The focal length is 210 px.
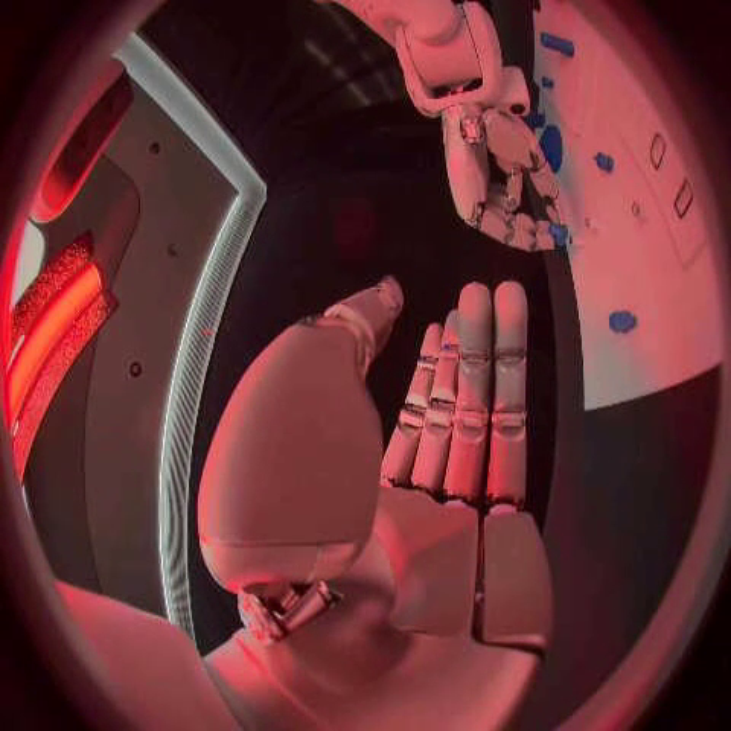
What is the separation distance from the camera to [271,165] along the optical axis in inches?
49.52

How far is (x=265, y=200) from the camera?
1.397 metres

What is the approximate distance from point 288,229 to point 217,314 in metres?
0.691

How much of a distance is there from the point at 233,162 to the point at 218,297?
34.34 inches

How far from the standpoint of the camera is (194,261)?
1069 millimetres

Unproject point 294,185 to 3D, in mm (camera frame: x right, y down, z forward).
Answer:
(-548, -1073, 1251)

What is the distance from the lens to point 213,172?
3.284 ft

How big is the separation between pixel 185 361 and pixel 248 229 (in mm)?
930

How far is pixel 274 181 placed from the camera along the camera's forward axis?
1.405 metres

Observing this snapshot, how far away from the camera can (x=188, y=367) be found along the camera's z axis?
1.069 metres

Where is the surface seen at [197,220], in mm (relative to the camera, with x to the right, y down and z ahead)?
(-1204, -820, 1011)

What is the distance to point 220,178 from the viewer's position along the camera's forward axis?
1.061 m

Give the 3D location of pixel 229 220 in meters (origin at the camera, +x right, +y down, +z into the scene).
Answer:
(-1.079, -0.903, 1.231)

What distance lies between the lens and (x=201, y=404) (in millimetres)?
1140

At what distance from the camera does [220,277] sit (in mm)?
1208
